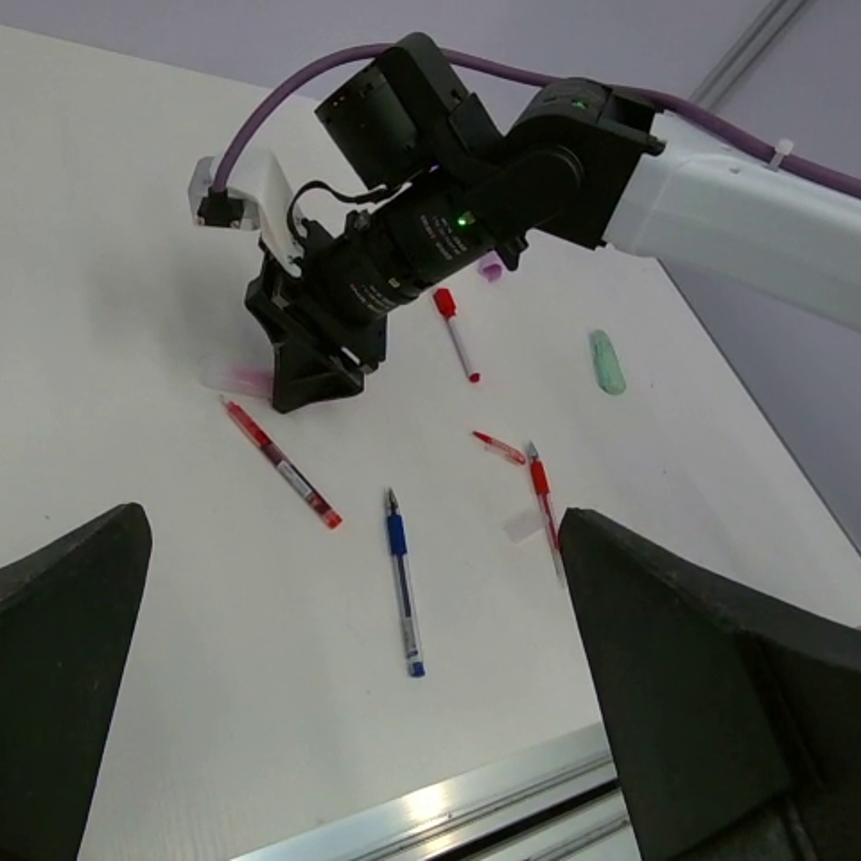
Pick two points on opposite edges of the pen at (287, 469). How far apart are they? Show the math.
Actual size: about 12.1 cm
Edges: (223, 398), (337, 525)
Size in the image = sqrt((337 - 223)^2 + (525 - 398)^2) = 171 px
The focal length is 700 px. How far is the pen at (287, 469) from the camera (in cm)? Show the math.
Depth = focal length * actual size / size in the image = 700 * 12.1 / 171 = 49.5 cm
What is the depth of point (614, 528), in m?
0.129
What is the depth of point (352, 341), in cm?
44.8
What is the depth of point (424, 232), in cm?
38.9
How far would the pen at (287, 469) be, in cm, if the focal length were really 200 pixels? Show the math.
Depth = focal length * actual size / size in the image = 200 * 12.1 / 171 = 14.2 cm
